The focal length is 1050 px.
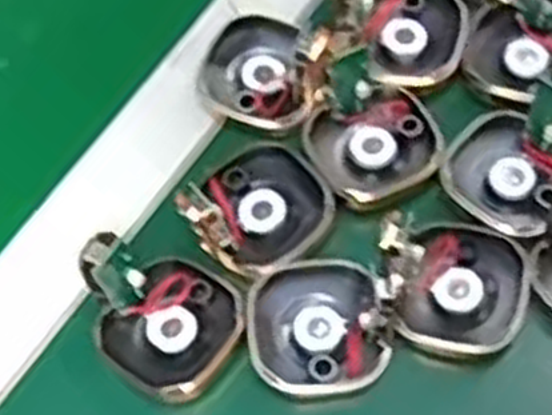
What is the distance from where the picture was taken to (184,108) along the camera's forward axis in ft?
1.535

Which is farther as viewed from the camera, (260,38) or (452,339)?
(260,38)

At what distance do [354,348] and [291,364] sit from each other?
0.083 feet

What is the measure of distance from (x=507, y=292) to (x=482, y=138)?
0.076 meters

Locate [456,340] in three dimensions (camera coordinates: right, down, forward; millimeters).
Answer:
(71, 53, 409)

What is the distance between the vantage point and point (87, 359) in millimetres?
411

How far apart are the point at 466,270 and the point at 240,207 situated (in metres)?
0.098

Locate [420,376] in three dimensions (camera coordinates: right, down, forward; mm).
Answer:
(59, 69, 422)

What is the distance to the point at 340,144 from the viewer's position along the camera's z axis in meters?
0.453

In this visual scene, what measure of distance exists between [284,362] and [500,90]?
0.495 ft

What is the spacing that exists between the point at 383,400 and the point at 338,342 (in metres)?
0.031

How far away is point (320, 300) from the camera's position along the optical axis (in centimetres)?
42.0

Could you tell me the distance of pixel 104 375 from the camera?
0.411 metres

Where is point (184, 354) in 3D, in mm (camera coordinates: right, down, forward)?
(-37, 59, 424)

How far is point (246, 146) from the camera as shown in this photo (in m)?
0.460

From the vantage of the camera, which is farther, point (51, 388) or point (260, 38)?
point (260, 38)

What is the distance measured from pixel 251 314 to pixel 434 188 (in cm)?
9.6

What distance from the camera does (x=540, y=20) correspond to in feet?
1.562

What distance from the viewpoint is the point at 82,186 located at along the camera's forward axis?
0.469 m

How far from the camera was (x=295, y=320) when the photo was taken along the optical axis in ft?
1.367
